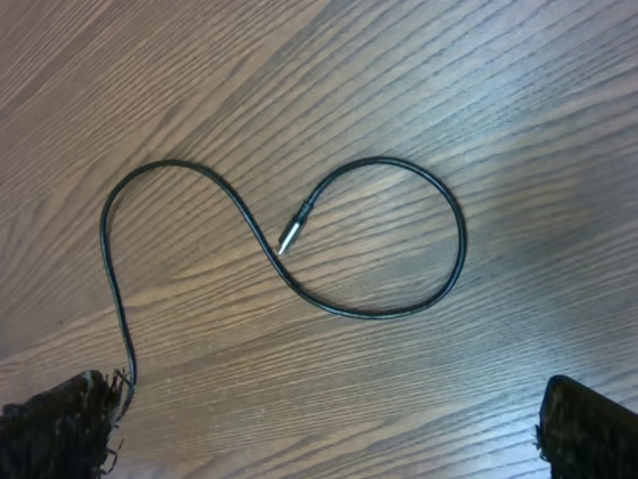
Question: Could you figure out which of the spot at pixel [334, 362] and the spot at pixel [192, 337] is farther away?
Options: the spot at pixel [334, 362] | the spot at pixel [192, 337]
Answer: the spot at pixel [192, 337]

Question: Going by depth from the camera, is the spot at pixel [396, 41] the nearer one relative to the spot at pixel [299, 446]?
Options: Yes | No
Answer: Yes

Question: From where this photo was taken, how far away is the spot at pixel [487, 61]?
Options: 51 cm | 35 cm | 73 cm | 25 cm
Answer: 25 cm

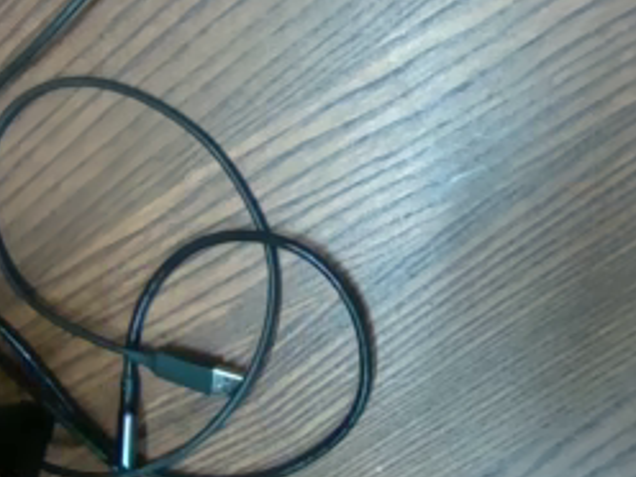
Question: Going by depth from the camera, is the spot at pixel [70, 465] the nearer one relative to the spot at pixel [470, 226]?
Options: Yes | No
Answer: No

Question: From where this photo was taken, how far away is the spot at pixel [455, 311]?
Options: 16 cm | 32 cm
Answer: 32 cm

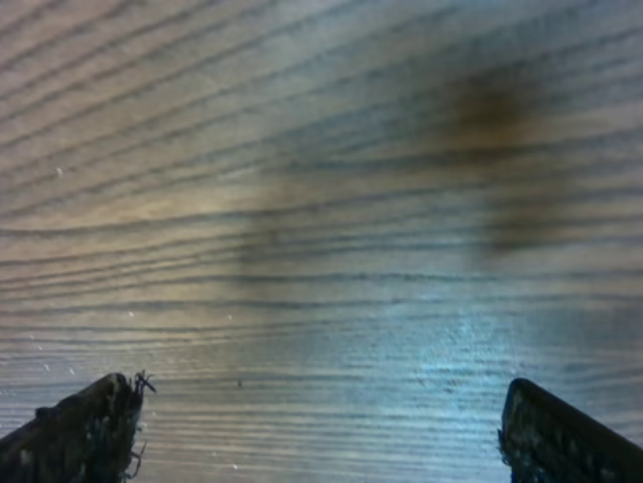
Question: Going by depth from the camera, is the spot at pixel [564, 223] the nearer one relative to the spot at pixel [248, 311]?
Options: No | Yes
Answer: Yes

Question: From where this photo was taken, how far away is the spot at pixel [478, 295]?
Options: 13 cm | 25 cm | 7 cm
Answer: 13 cm

